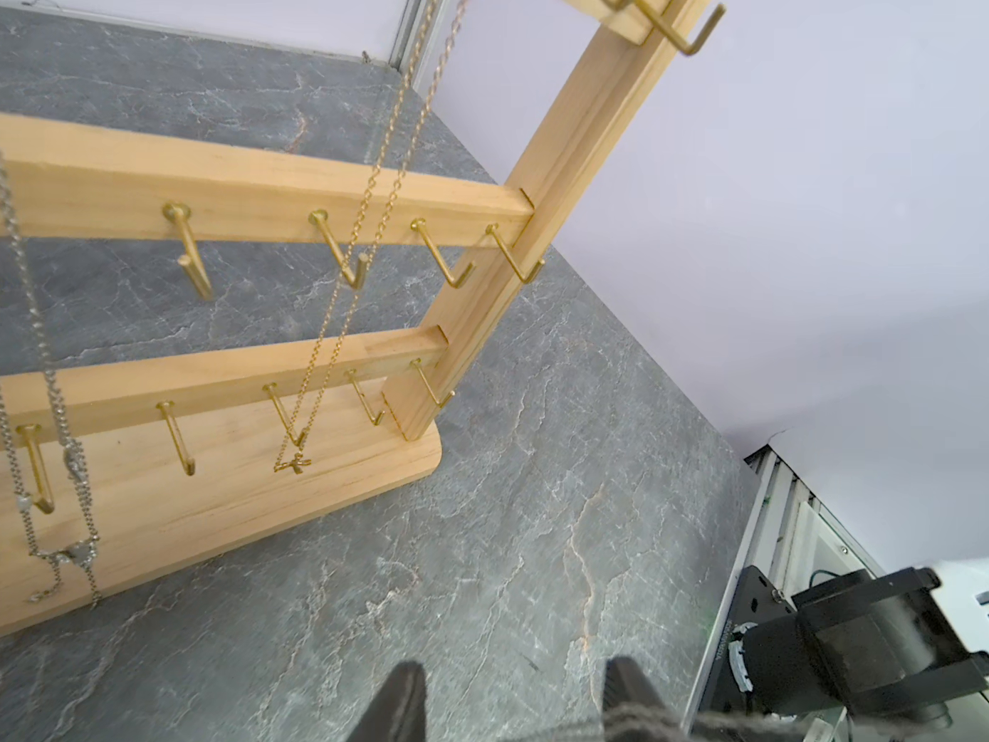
<question>How far apart are the fingertips and the hook at x=317, y=216 (m)? Tell me briefly.</question>
<answer>Distance from the fingertips to the hook at x=317, y=216: 0.144 m.</answer>
